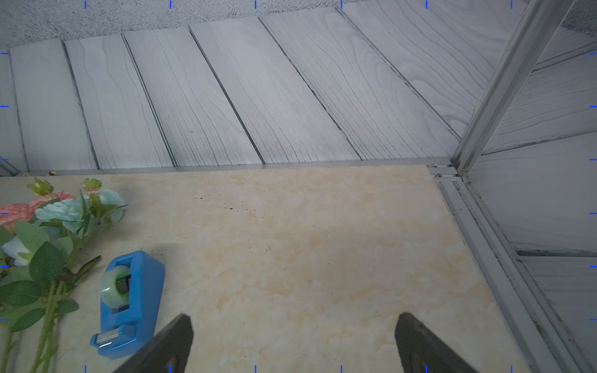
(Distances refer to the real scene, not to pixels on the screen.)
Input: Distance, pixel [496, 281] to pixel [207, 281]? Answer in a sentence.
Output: Pixel [496, 281] and pixel [207, 281] are 389 mm apart.
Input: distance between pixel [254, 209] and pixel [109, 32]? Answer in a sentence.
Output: The distance separating pixel [254, 209] and pixel [109, 32] is roughly 377 mm.
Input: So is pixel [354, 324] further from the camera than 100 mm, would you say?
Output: Yes.
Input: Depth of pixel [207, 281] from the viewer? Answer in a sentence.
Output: The estimated depth of pixel [207, 281] from the camera is 304 mm.
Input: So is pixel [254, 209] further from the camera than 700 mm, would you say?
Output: No.
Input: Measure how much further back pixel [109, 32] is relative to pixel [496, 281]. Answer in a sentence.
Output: Measured from the camera, pixel [109, 32] sits behind pixel [496, 281] by 91 mm.
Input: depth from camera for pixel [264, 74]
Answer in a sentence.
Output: The z-distance from the camera to pixel [264, 74] is 378 mm.
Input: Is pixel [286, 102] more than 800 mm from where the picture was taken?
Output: No.
